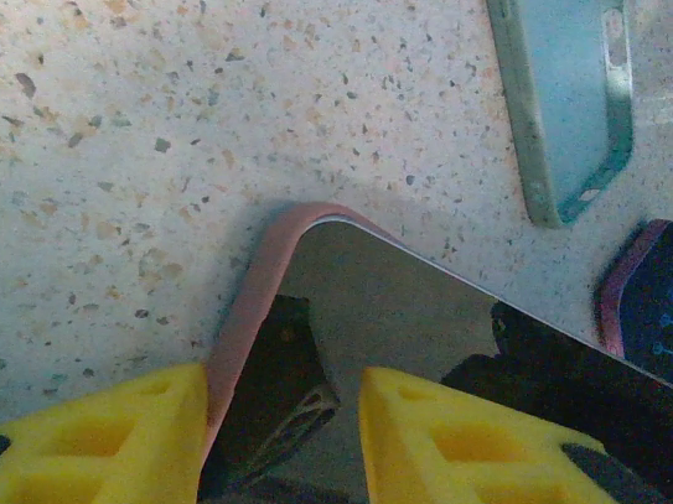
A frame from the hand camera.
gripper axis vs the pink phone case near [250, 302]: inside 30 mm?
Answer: Yep.
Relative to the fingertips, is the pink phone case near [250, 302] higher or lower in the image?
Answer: Higher.
